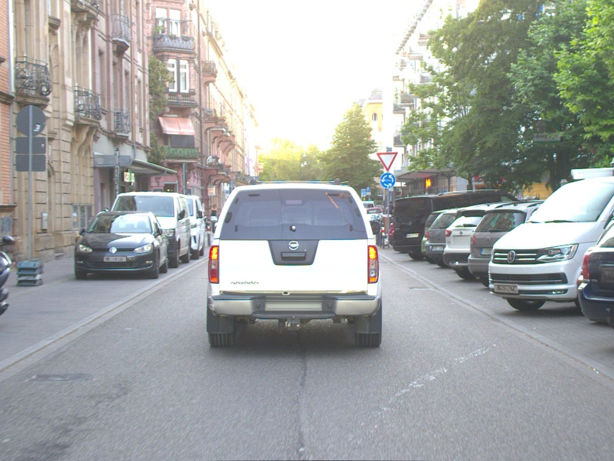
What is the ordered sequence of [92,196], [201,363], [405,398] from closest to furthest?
[405,398], [201,363], [92,196]

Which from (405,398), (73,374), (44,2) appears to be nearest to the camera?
(405,398)

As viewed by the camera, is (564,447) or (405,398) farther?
(405,398)

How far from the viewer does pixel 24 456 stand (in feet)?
26.2

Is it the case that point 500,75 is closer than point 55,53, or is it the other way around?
point 55,53

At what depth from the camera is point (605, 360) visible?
513 inches

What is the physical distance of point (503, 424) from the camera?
934 centimetres

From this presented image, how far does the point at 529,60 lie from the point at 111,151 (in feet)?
48.7

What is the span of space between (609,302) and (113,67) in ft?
121

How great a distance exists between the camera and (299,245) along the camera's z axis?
42.4 feet

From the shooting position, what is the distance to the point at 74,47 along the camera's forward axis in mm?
38985

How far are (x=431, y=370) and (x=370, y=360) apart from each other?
0.94 meters

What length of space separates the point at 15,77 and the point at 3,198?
116 inches

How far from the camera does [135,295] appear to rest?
73.3 ft

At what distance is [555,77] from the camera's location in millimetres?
42109

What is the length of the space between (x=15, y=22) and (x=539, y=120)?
69.8 ft

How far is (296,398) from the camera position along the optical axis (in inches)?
415

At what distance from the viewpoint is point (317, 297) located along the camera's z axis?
42.6 ft

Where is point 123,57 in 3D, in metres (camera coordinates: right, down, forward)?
(-6.80, -6.35, 48.77)

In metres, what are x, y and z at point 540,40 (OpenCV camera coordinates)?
(8.50, -6.84, 47.73)

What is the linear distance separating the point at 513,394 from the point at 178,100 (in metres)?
68.3

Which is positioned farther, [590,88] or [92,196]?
[92,196]

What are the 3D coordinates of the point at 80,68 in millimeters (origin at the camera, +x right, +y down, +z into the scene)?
(-6848, -4862, 39787)
